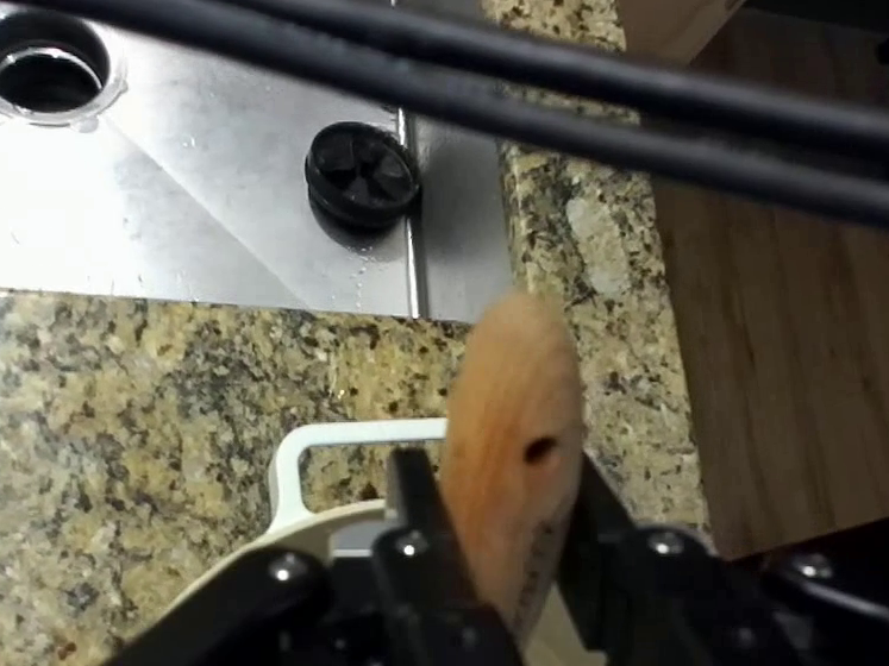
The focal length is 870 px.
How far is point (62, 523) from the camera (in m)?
0.38
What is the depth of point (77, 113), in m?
0.62
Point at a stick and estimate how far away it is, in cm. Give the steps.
Position in the image: (515, 415)
Edges: (442, 449), (576, 468)
Size in pixels = sqrt((576 - 442)^2 + (468 - 449)^2) = 135 px
Actual size ≈ 2.2 cm
Distance from the camera = focal length * actual size / size in pixels = 870 * 2.2 / 135 = 14.2 cm
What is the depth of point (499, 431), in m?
0.14
